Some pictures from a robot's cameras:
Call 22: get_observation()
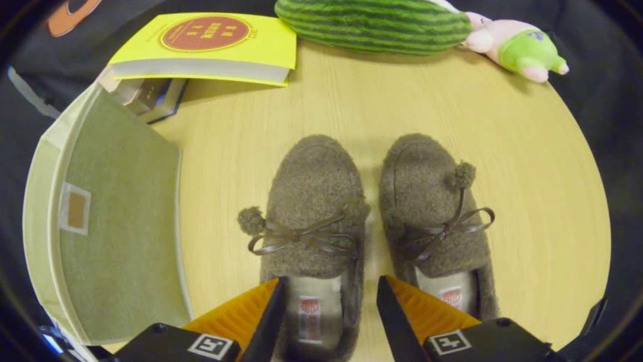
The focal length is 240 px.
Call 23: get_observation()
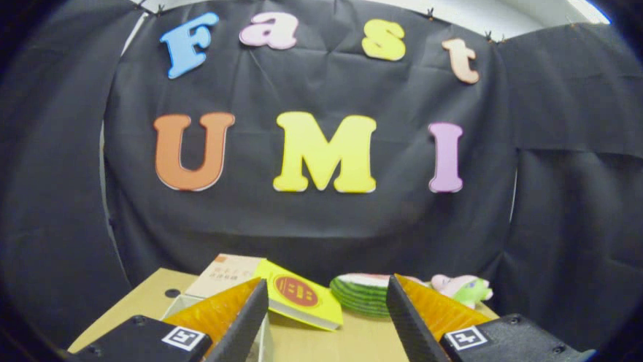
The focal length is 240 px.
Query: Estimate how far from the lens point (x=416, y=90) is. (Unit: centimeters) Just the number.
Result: 81.2
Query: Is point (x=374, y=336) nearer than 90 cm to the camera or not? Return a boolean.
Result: True
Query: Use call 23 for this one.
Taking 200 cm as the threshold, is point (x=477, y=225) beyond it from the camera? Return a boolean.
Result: False
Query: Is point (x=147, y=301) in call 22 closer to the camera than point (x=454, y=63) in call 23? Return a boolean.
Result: True
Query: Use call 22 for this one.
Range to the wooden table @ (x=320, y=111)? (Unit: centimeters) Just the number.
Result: 28.5
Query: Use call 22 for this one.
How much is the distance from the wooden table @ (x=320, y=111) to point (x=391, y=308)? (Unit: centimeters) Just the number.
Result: 25.7
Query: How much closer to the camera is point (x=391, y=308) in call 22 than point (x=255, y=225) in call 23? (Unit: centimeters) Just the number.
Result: 67.8
